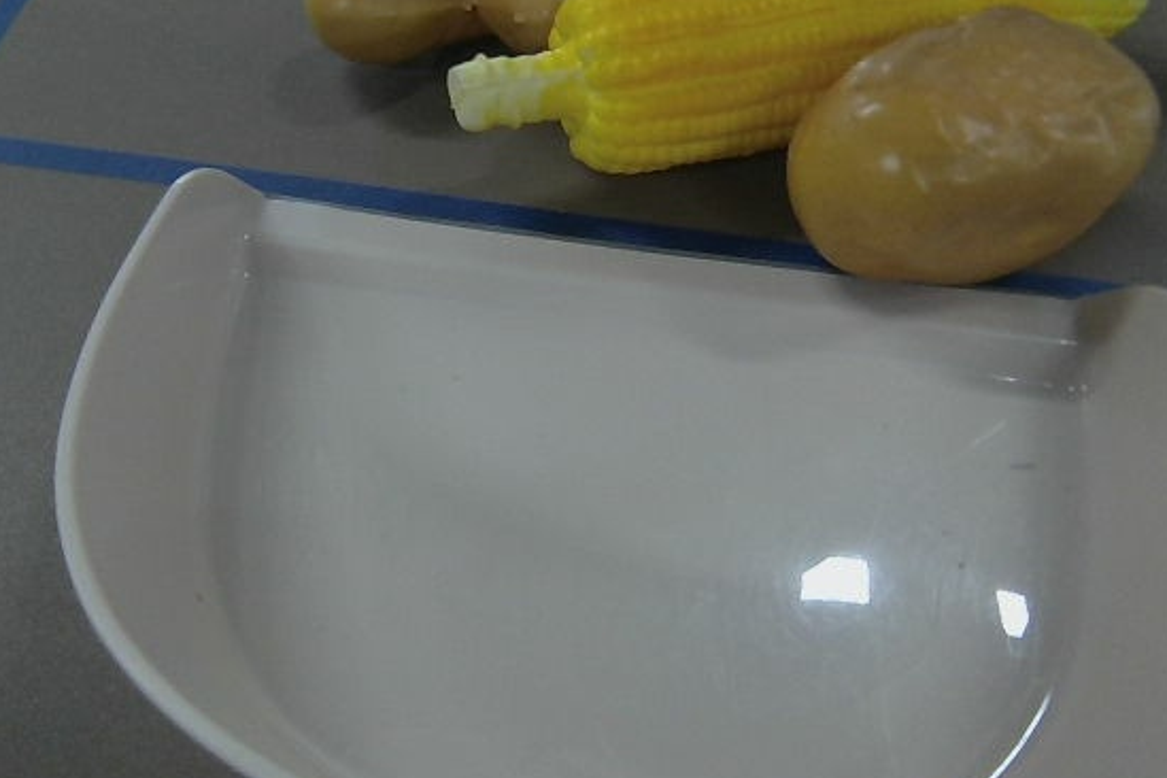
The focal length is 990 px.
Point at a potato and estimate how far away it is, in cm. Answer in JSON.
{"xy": [983, 137], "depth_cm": 21.3}
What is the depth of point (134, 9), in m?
0.319
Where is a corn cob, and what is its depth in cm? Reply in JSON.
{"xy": [677, 62], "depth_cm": 24.7}
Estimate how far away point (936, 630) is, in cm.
20.9
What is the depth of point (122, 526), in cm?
19.5
